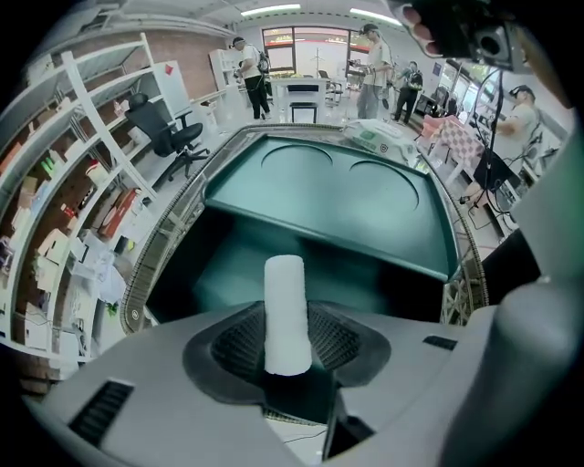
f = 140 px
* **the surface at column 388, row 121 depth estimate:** 224.6 centimetres
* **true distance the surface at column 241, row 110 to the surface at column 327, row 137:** 406.9 centimetres
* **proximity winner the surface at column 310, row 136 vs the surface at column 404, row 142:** the surface at column 404, row 142
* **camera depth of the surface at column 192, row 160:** 139.4 centimetres
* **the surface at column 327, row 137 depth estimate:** 35.1 centimetres
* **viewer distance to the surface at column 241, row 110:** 278.3 centimetres
